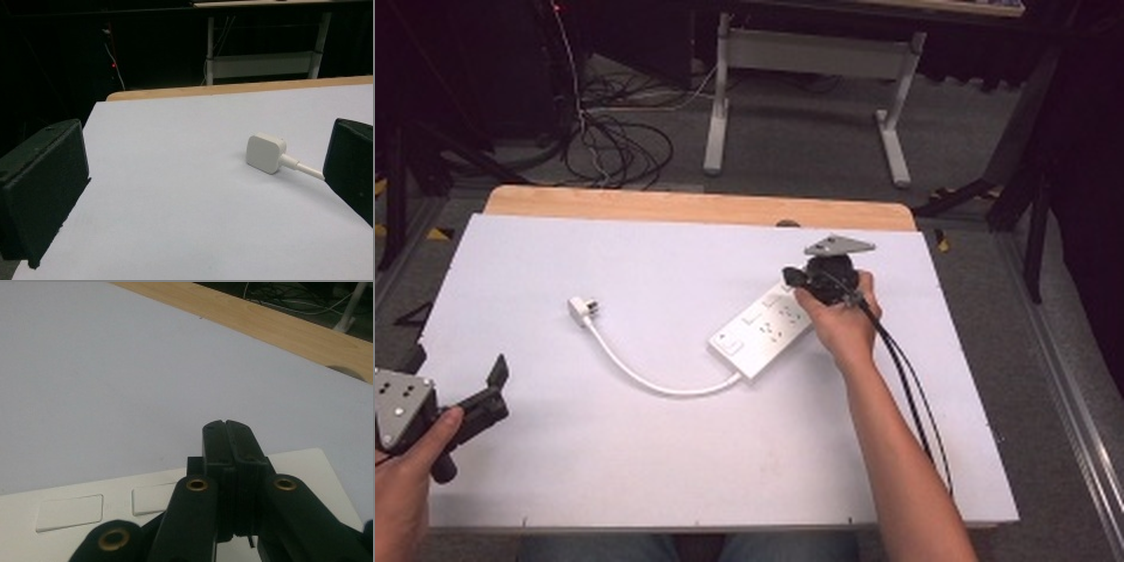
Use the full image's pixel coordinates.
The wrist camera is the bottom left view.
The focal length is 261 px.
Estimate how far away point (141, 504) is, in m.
0.128
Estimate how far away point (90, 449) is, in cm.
17.7
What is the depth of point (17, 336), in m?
0.259
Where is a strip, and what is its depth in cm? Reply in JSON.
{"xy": [92, 512], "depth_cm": 12.7}
